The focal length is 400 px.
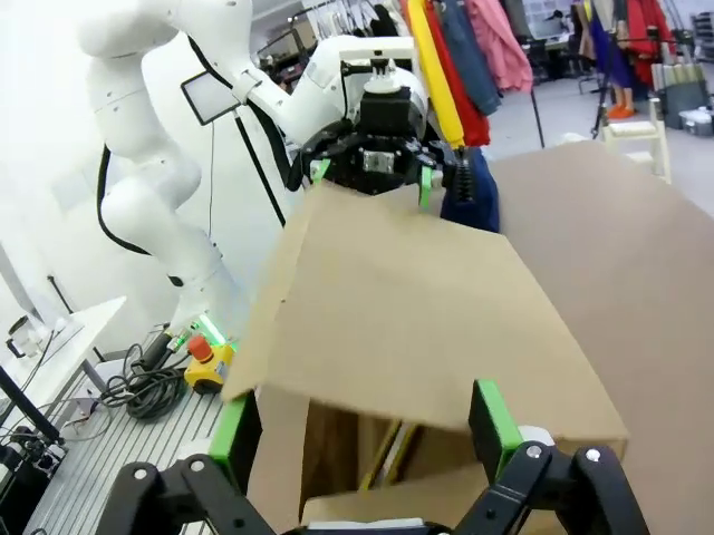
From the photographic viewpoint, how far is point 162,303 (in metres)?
2.118

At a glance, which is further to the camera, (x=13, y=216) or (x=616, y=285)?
(x=13, y=216)

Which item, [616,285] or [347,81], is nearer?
[616,285]

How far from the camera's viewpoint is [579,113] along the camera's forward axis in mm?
3510

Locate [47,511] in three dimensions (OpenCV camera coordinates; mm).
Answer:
(-591, 448, 506)

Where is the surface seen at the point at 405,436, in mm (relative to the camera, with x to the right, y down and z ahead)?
(39, 133, 315)

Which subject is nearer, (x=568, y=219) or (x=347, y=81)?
(x=347, y=81)

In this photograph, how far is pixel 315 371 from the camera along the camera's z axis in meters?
0.152

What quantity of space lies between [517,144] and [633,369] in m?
3.318

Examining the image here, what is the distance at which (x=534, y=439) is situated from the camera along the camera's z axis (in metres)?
0.100

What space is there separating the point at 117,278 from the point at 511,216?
7.092 ft

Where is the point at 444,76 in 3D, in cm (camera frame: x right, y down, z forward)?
(35.5, -81.7, 149.6)

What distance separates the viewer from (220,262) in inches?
29.82

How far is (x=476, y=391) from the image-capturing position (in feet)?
0.434

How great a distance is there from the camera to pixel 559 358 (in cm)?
21.8

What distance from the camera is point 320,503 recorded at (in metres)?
0.198

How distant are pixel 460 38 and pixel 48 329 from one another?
1.815 metres

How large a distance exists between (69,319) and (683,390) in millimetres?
1410

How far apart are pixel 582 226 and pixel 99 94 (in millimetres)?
779

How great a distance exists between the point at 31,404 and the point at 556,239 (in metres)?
0.822

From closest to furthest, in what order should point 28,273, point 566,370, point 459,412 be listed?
point 459,412 < point 566,370 < point 28,273

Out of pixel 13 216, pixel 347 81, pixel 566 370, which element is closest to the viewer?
pixel 566 370

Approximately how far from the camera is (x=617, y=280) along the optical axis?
1.217 ft
